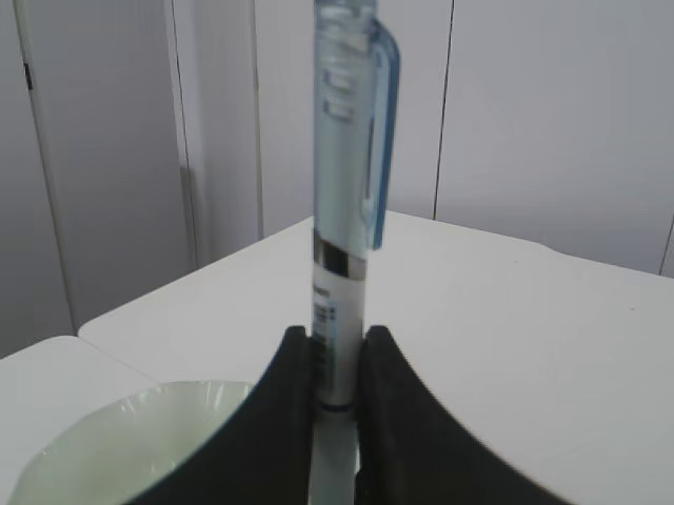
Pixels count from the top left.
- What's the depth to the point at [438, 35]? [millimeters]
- 937 millimeters
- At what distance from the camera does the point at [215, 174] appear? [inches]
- 54.3 inches
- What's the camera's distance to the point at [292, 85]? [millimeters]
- 1106 millimeters
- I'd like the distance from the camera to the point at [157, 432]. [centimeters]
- 43.9 centimeters
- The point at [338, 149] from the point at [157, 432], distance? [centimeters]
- 42.1 centimeters
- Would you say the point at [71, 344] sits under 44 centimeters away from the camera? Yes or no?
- no
